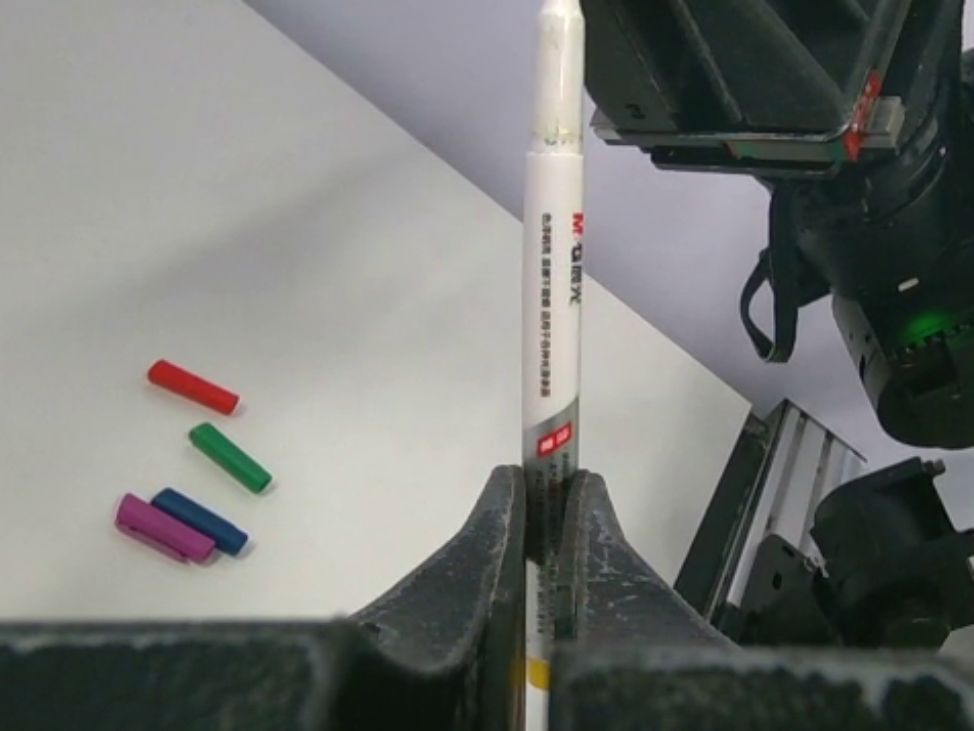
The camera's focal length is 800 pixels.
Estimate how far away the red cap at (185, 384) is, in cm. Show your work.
Physical size ≈ 4.4 cm
Edges: (149, 368), (237, 407)
Size in the image = √((237 - 149)² + (407 - 368)²) = 96 px
Distance = focal length × physical size / size in the image = 800 × 4.4 / 96 = 36.7 cm
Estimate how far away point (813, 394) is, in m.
0.72
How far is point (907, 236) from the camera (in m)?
0.26
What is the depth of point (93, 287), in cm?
41.0
